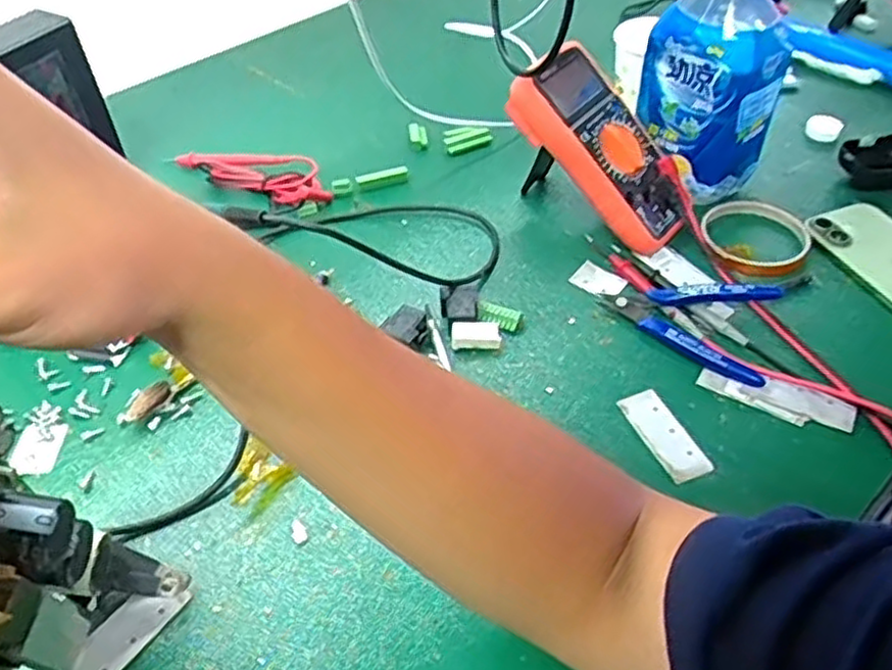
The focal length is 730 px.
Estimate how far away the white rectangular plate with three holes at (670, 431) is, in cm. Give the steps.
Opposite edges: (633, 394), (698, 478)
Actual size parallel to the image plane ≈ 6.7 cm
Size in the image = √((698 − 633)² + (478 − 394)²) = 106 px
Distance from the camera = focal length × actual size ÷ size in the image = 730 × 6.7 ÷ 106 = 46.1 cm
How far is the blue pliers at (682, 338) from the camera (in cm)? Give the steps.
Opposite edges: (617, 294), (758, 387)
Actual size parallel to the image plane ≈ 11.9 cm
Size in the image = √((758 − 617)² + (387 − 294)²) = 169 px
Distance from the camera = focal length × actual size ÷ size in the image = 730 × 11.9 ÷ 169 = 51.4 cm
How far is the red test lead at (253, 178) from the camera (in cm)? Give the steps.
Opposite edges: (175, 163), (318, 168)
Actual size parallel to the image plane ≈ 13.0 cm
Size in the image = √((318 − 175)² + (168 − 163)²) = 143 px
Distance from the camera = focal length × actual size ÷ size in the image = 730 × 13.0 ÷ 143 = 66.4 cm
